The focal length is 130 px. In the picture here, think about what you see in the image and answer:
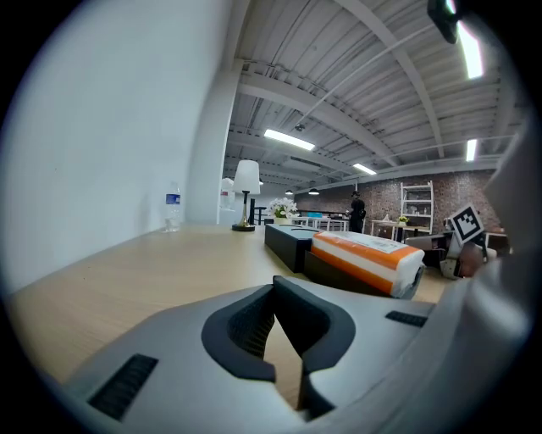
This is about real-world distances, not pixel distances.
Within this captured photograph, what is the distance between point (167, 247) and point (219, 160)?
3.279 feet

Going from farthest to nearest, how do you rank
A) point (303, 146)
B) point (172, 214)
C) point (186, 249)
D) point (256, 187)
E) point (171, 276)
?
point (303, 146), point (256, 187), point (172, 214), point (186, 249), point (171, 276)

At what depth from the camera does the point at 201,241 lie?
0.397 meters

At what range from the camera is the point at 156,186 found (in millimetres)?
443

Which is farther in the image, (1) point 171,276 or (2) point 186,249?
(2) point 186,249

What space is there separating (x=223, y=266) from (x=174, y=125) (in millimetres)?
751

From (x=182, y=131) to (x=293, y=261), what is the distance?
36.34 inches

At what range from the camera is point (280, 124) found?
2465 mm

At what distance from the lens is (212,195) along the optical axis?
3.494ft

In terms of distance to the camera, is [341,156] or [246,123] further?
[341,156]

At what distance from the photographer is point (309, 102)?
1542mm

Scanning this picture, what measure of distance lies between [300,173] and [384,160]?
9.363ft

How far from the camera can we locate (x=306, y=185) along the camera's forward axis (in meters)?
4.885

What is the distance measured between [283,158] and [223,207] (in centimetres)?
321.8

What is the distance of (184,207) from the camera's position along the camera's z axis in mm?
875

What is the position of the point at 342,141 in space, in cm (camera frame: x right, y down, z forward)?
(179.4, -191.4, 276.7)

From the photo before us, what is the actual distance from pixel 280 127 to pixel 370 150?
2.592m

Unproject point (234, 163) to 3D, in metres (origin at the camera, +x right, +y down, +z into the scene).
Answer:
(-1.310, -1.801, 4.099)

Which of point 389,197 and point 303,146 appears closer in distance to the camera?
point 303,146

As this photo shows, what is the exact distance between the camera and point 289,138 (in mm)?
2203

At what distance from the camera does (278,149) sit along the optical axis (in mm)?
3232

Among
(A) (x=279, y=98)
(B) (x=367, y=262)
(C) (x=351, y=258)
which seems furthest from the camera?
(A) (x=279, y=98)

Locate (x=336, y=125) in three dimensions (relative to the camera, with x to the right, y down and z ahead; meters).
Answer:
(1.139, -1.615, 1.854)
